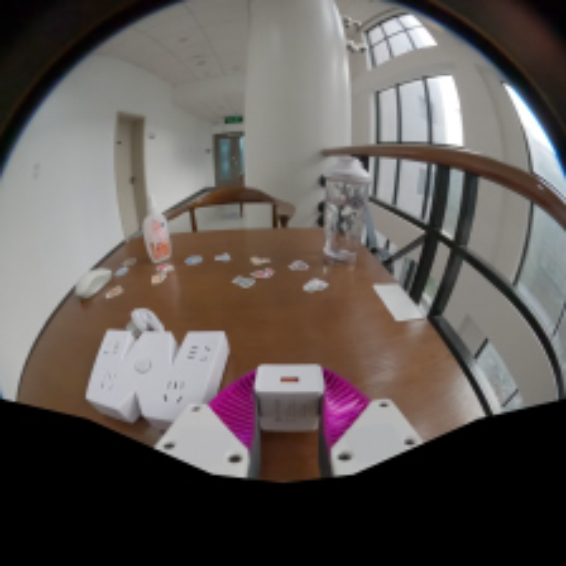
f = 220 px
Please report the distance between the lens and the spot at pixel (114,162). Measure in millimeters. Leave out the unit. 2049
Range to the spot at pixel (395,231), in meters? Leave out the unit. 3.704
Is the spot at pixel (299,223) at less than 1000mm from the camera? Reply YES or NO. NO
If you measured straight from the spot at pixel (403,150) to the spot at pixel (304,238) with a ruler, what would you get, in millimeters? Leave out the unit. 392
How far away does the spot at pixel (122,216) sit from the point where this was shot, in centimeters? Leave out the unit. 253.1
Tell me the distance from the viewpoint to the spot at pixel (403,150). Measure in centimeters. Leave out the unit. 46.7
